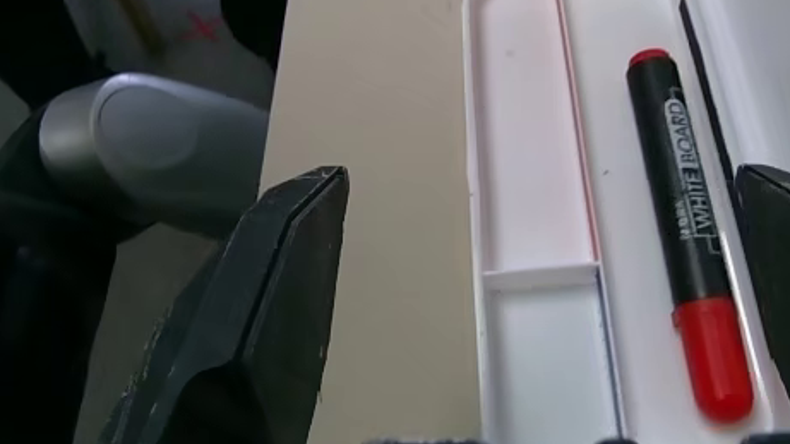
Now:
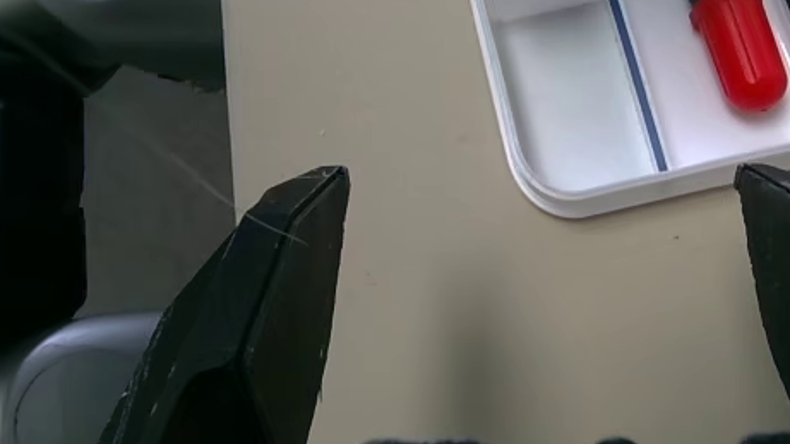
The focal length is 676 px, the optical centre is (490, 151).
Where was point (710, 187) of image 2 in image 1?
out of view
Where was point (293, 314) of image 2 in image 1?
on the gripper
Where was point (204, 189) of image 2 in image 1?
hidden
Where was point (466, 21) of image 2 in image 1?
[471, 285]
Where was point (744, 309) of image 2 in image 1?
out of view
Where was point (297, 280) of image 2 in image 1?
on the gripper
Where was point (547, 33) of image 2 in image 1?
[540, 312]
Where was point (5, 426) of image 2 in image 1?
out of view
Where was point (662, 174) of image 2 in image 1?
out of view
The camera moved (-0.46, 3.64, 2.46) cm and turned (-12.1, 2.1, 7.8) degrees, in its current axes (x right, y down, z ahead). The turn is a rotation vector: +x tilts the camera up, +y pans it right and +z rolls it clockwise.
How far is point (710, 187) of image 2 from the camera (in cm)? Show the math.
In image 1: out of view, so can't triangulate
Estimated depth ≈ 17.6 cm
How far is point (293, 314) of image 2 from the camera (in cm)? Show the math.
In image 1: it moves with the camera, so can't triangulate
Estimated depth ≈ 9.1 cm
